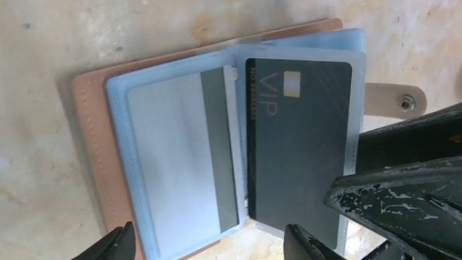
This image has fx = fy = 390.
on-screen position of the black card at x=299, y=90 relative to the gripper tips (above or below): Above.
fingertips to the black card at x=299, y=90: 3 inches.
